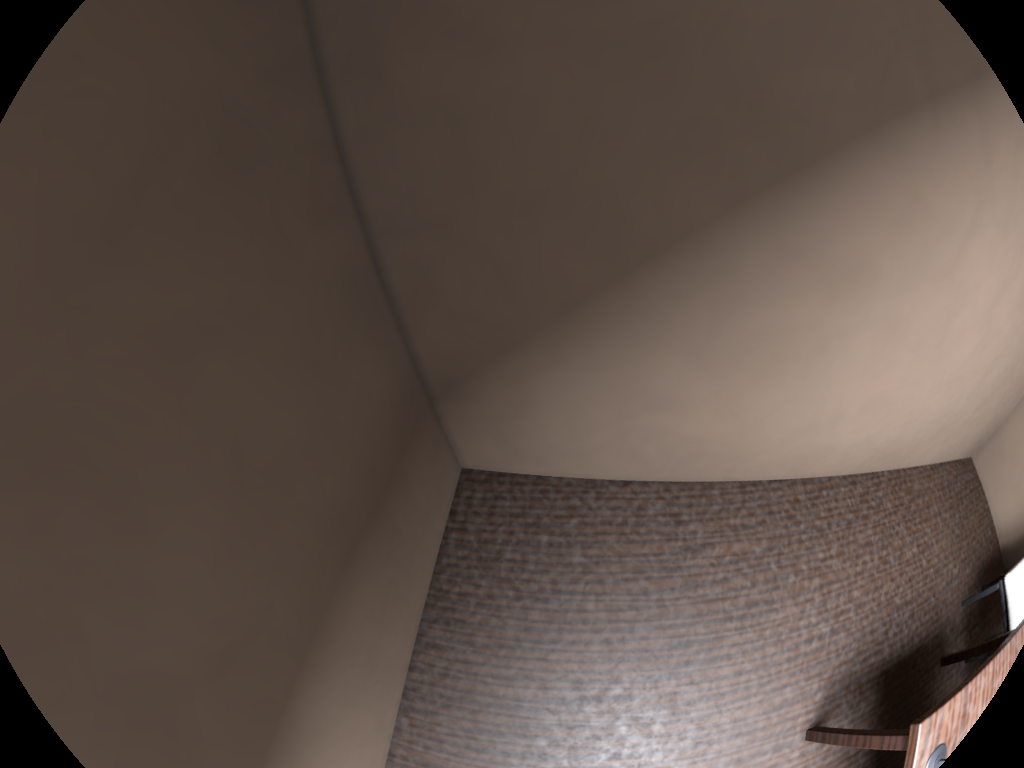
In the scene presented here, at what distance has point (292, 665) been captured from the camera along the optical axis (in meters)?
0.579

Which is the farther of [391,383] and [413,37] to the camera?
[391,383]

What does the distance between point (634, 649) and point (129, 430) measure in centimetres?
184.6

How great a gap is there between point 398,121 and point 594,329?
0.871 meters

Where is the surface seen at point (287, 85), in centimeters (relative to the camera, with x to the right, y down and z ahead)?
(-54.8, -72.9, 48.9)

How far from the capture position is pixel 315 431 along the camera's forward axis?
81.0cm

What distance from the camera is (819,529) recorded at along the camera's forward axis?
1.318m

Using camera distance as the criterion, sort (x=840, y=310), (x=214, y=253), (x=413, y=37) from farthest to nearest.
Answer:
(x=840, y=310) > (x=413, y=37) > (x=214, y=253)

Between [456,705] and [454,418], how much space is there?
1401 mm

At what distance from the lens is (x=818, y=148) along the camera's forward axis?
0.495m

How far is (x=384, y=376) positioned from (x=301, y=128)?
2.756 ft

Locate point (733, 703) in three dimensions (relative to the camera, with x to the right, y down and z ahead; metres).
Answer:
(1.014, 1.463, 0.856)

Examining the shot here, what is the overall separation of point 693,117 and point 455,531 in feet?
6.441

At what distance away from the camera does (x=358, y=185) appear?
842mm

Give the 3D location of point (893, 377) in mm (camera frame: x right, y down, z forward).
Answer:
(1770, -30, 897)

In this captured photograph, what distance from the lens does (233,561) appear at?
500mm

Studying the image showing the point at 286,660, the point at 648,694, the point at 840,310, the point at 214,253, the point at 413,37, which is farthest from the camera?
the point at 648,694

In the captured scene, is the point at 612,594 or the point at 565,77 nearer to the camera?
the point at 565,77

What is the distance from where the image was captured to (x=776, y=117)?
1.606ft

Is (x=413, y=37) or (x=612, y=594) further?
(x=612, y=594)

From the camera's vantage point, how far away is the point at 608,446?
1584 mm

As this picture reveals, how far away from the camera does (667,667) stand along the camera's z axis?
1080 mm

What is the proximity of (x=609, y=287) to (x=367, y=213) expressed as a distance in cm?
77.6
